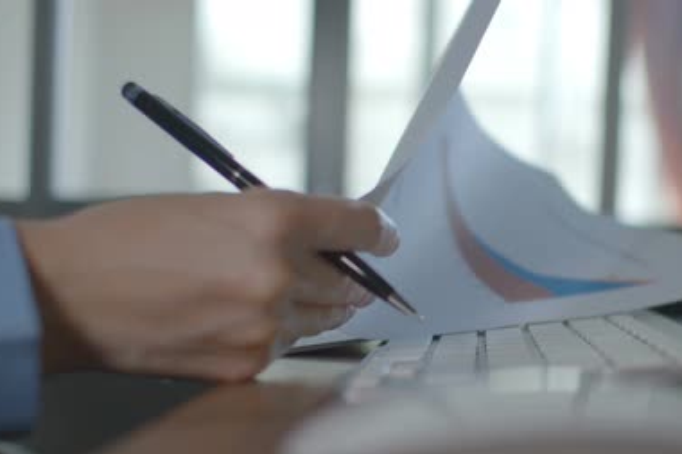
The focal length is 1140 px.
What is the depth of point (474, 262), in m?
0.452
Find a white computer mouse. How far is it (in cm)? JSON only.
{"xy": [553, 447], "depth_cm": 22.1}
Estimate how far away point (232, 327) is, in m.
0.343
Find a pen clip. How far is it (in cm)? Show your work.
Location: (194, 126)
Endpoints: (148, 92), (234, 157)
Apparent size = sqrt((234 - 148)^2 + (157 - 92)^2) = 108 px
True size ≈ 3.8 cm
Depth = focal length * true size / apparent size = 1140 * 3.8 / 108 = 40.1 cm
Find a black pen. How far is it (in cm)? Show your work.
Location: (248, 180)
Endpoints: (126, 83), (417, 313)
Apparent size = sqrt((417 - 126)^2 + (313 - 83)^2) = 371 px
True size ≈ 13.1 cm
Depth = focal length * true size / apparent size = 1140 * 13.1 / 371 = 40.3 cm
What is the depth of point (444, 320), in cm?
41.2
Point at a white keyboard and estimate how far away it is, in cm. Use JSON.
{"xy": [559, 359], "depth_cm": 32.3}
